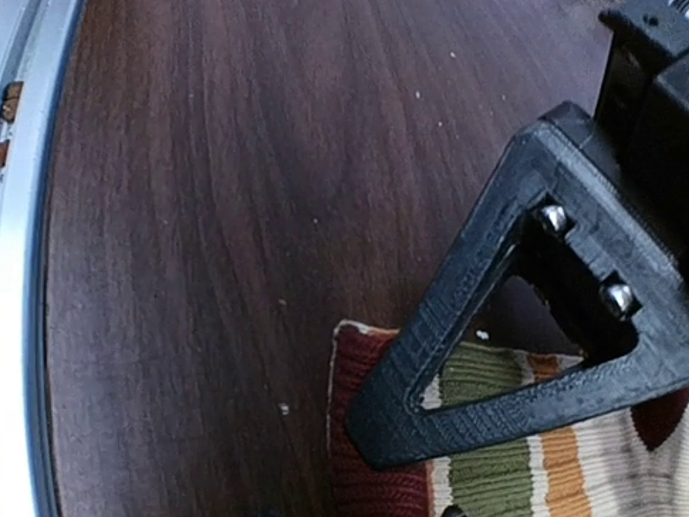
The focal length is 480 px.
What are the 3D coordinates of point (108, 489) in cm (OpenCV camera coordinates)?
(-5.2, 5.0, 8.8)

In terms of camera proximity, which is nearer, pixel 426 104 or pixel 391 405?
pixel 391 405

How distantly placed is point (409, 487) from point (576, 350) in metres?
0.096

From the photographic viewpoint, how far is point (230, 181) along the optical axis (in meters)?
0.136

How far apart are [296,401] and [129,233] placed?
60 mm

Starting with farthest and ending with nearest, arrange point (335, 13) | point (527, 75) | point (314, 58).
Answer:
point (527, 75) > point (335, 13) > point (314, 58)

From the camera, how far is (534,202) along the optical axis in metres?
0.091

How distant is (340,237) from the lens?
143mm

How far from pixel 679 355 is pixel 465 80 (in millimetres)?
174

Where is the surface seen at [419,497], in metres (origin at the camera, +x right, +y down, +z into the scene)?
(0.017, 0.055, 0.100)

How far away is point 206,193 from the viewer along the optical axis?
13.1 cm

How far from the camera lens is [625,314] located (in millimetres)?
80

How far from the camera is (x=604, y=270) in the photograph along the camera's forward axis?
0.082 metres

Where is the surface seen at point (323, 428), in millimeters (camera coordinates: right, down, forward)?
(-5, 42, 115)

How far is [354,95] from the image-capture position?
0.572 ft

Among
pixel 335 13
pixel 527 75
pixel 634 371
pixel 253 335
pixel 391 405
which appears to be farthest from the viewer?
pixel 527 75

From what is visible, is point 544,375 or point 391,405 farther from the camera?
point 544,375

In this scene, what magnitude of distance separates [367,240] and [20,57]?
0.426 ft

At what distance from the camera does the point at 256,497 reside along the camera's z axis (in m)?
0.101

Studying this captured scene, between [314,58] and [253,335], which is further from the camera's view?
[314,58]

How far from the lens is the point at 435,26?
0.742 feet

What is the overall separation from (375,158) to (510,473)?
0.363ft

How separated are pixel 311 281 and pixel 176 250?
1.48 inches
